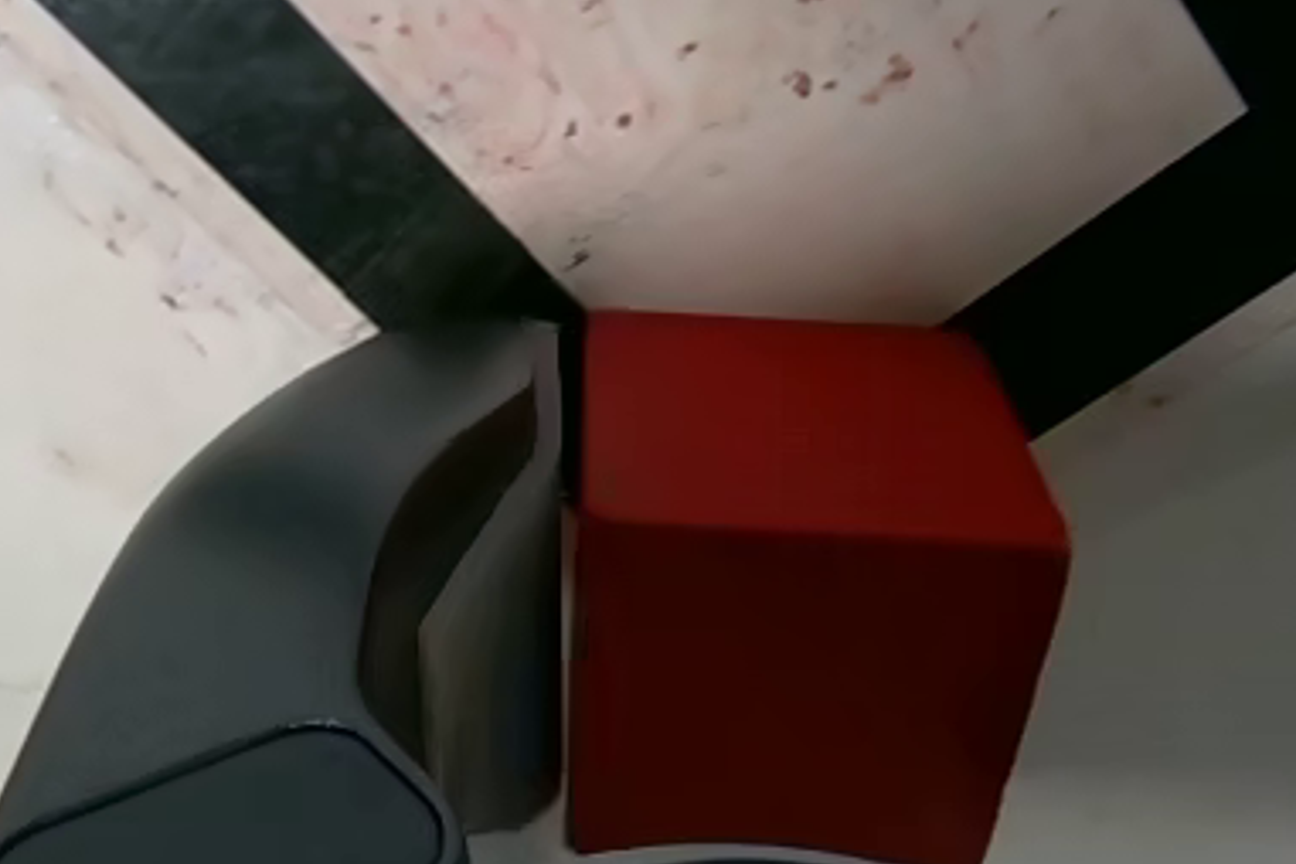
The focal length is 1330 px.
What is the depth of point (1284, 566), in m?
0.154
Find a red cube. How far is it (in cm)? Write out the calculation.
Location: (801, 579)
Opposite edges: (573, 580), (1059, 607)
Apparent size = √((1059 − 573)² + (607 − 580)²) = 487 px
Physical size ≈ 4.0 cm
Distance from the camera = focal length × physical size / apparent size = 1330 × 4.0 / 487 = 10.9 cm
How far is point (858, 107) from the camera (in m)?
0.127
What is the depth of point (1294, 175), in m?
0.129
